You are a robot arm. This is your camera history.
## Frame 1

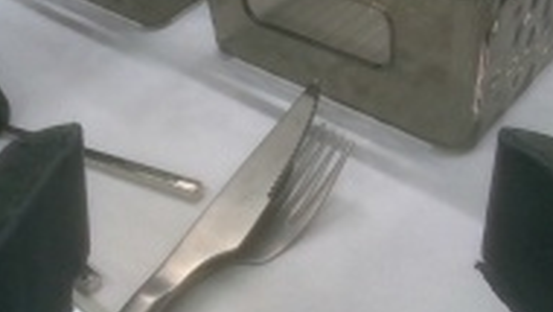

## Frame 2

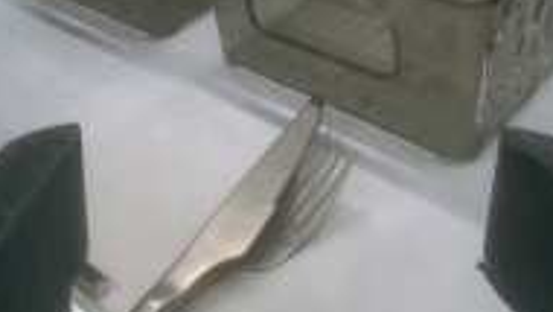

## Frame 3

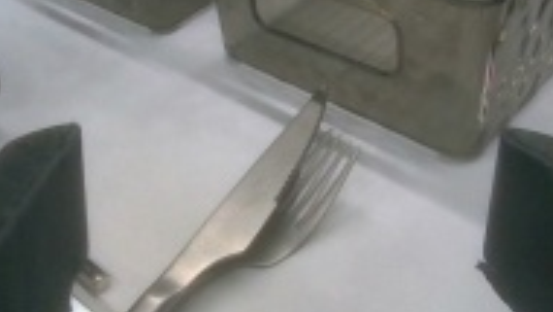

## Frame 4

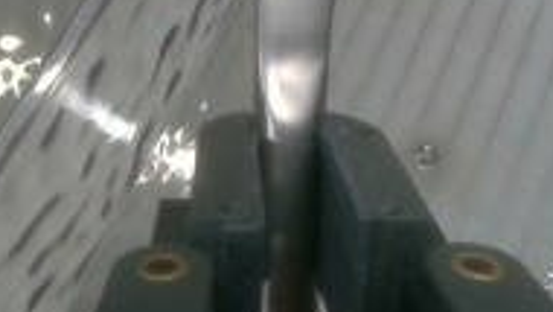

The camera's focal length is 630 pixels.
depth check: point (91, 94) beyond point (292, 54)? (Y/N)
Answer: Y
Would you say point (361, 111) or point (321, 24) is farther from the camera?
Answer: point (361, 111)
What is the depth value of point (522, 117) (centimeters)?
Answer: 19.5
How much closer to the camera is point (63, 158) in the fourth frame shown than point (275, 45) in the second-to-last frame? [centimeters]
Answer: 17.8
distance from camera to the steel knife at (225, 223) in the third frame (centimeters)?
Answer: 24.0
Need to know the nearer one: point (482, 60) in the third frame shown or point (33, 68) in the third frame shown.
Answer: point (482, 60) in the third frame shown
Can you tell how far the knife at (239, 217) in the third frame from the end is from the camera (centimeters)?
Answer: 24.4
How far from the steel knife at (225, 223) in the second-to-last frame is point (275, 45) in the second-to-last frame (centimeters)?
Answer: 10.9
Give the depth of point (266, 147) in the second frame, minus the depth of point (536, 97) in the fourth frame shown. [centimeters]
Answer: 9.7
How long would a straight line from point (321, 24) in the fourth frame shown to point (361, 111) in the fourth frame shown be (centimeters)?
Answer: 10.8
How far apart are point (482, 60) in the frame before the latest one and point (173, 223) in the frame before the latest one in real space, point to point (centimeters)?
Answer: 13.7
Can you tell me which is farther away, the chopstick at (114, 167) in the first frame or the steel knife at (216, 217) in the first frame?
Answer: chopstick
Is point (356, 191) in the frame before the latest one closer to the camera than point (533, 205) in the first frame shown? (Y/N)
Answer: N
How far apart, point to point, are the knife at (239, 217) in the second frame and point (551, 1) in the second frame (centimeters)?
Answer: 15.5
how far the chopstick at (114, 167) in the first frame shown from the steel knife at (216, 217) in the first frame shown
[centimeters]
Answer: 7.2
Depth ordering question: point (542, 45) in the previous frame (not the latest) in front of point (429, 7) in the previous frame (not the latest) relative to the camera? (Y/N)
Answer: N
